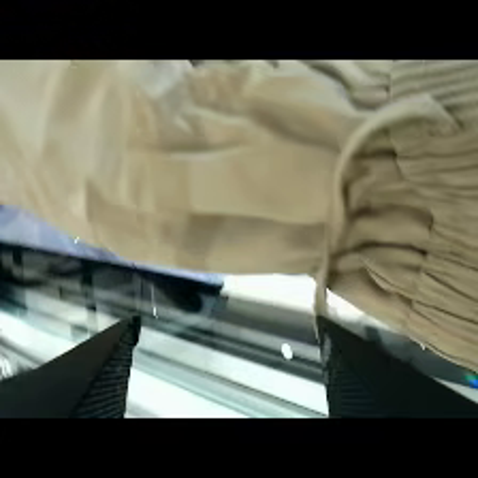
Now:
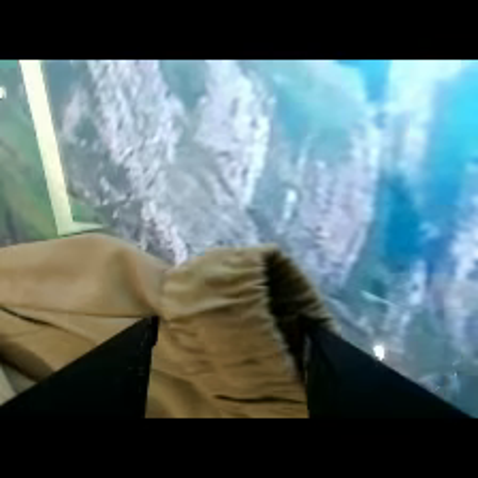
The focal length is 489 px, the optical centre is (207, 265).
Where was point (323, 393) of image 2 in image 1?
on the gripper
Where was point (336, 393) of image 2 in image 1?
on the gripper
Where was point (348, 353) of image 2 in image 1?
on the gripper
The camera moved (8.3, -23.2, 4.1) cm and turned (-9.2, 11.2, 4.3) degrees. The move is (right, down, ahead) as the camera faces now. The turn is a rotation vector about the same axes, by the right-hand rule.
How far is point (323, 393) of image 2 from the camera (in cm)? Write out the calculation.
Match in image 1: it moves with the camera, so can't triangulate
Depth by eye ~ 13.8 cm
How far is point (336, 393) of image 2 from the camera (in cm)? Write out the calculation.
Match in image 1: it moves with the camera, so can't triangulate
Depth by eye ~ 12.6 cm
